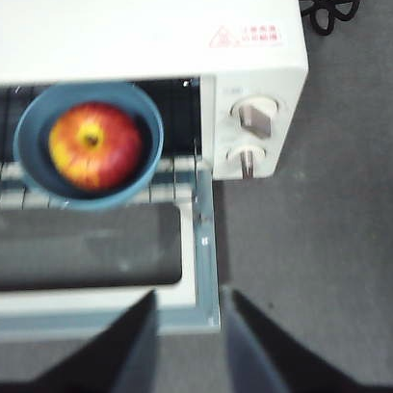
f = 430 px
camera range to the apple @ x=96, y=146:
0.345 m
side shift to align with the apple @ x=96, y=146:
left: 0.078 m
